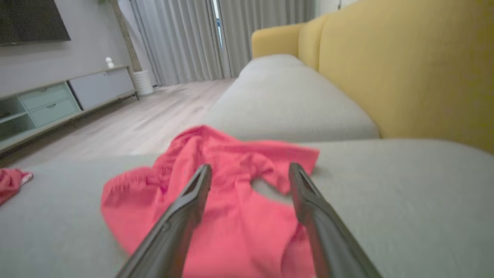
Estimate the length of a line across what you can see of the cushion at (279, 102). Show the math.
True size ≈ 50.0 cm
Edges: (217, 101), (357, 105)
Apparent size = √((357 - 217)² + (105 - 101)²) = 140 px
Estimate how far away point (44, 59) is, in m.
1.86
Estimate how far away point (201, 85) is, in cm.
313.6
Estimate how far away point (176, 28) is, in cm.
315.9
